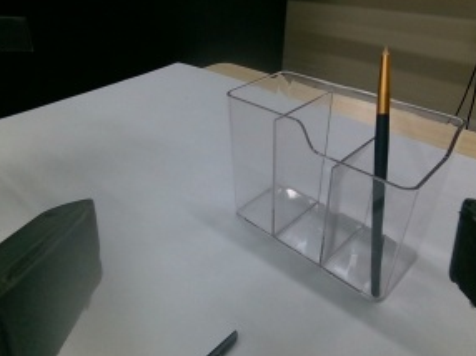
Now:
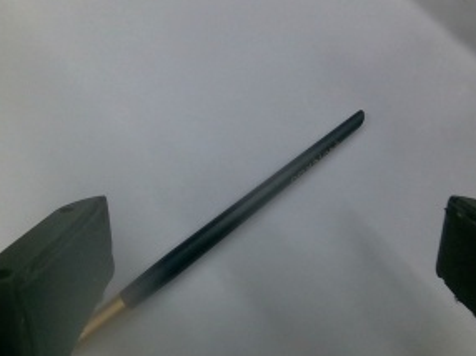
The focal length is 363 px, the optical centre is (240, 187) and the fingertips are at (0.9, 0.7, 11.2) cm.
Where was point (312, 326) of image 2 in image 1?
out of view
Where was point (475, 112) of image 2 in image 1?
[312, 322]
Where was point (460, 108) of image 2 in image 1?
[302, 322]
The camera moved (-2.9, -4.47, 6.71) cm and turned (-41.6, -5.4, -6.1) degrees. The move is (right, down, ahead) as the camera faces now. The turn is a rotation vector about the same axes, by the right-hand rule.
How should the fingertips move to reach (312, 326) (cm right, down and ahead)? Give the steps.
Same point in image 1: out of view, so can't triangulate
Estimated depth: about 12.6 cm
Right of the camera = (x - centre x) * depth / focal length = (312 - 240) * 12.6 / 363 = 2.5 cm
Down from the camera = (y - centre y) * depth / focal length = (326 - 187) * 12.6 / 363 = 4.8 cm
Offset = (right, down, depth) - fingertips = (2.5, 4.8, 12.6) - (0.9, 0.7, 11.2) = (1.6, 4.1, 1.4) cm
Would the fingertips close on that exact spot? no
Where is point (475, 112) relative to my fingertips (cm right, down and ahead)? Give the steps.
Same point in image 1: (312, 322)
Lens distortion: small
Corrected for the turn = (312, 322) rotated by (41.6, 5.4, 6.1) degrees = (349, 56)
Parallax in x = 349 - 475 = -126 px
Pixels from centre = 349 - 240 = 109 px
Depth = (focal length * move right - pixels from centre * move ahead) / parallax = (363 * (-2.9) - 109 * 6.71) / (-126) = (-1052.7 - 731.39) / (-126) = -1784.09 / (-126) = 14.2 cm
Right of the camera = (x - centre x) * depth / focal length = (475 - 240) * 14.2 / 363 = 9.2 cm
Down from the camera = (y - centre y) * depth / focal length = (112 - 187) * 14.2 / 363 = -2.9 cm
Offset = (right, down, depth) - fingertips = (9.2, -2.9, 14.2) - (0.9, 0.7, 11.2) = (8.3, -3.6, 3.0) cm
Would the fingertips close on that exact spot? no
